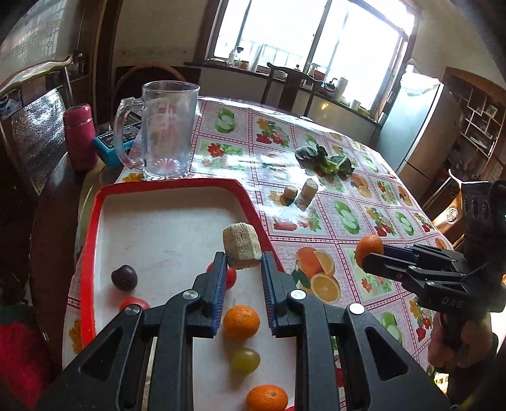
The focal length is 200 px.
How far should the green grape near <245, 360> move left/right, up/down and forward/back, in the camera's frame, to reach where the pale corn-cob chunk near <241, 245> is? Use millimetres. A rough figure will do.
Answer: 3 left, then 107 up, then 5 back
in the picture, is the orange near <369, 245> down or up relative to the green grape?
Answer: up
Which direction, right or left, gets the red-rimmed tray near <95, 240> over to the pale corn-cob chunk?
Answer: right
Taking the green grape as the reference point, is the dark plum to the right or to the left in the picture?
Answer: left
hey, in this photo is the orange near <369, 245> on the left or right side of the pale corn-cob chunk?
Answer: right
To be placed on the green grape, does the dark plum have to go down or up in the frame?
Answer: down
